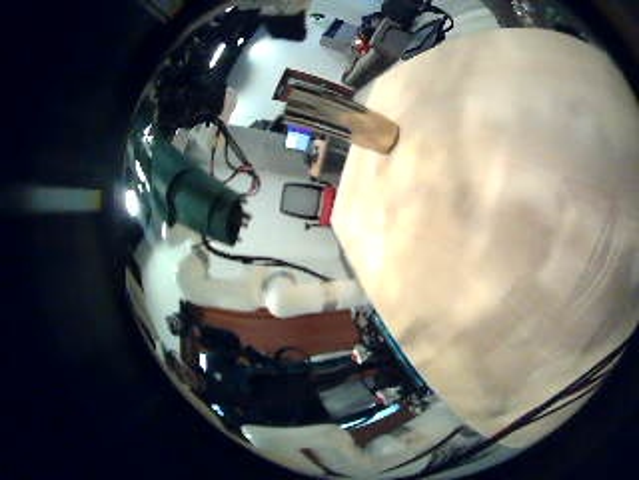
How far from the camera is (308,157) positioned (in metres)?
1.719

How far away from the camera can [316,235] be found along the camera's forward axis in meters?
2.028

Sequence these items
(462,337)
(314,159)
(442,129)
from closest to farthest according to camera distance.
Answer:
(462,337) → (442,129) → (314,159)

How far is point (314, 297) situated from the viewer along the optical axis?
361 millimetres

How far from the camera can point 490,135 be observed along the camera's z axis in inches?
7.17

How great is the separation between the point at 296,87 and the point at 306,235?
202.6 centimetres

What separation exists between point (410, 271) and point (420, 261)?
33 millimetres

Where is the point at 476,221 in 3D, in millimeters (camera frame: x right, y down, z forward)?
(133, 14, 196)

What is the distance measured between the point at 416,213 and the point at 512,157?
19.1 cm

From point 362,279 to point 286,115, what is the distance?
0.467 meters

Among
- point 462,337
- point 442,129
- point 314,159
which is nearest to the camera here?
point 462,337

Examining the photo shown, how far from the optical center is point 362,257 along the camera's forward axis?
0.439 metres

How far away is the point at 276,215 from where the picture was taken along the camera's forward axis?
1.775 meters

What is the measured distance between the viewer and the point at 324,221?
174.7 centimetres

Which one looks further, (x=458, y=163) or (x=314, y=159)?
(x=314, y=159)

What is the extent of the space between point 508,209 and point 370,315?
0.479 meters

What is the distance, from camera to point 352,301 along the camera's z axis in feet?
1.380

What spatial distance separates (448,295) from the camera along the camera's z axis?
21.2cm

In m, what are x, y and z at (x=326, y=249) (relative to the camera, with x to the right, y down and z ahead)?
(-0.832, 0.540, 2.041)

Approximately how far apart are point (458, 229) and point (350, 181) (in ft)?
1.570

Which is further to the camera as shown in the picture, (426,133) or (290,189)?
(290,189)

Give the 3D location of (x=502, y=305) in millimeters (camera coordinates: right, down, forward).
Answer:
(156, 123, 143)

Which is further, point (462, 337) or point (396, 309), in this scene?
point (396, 309)
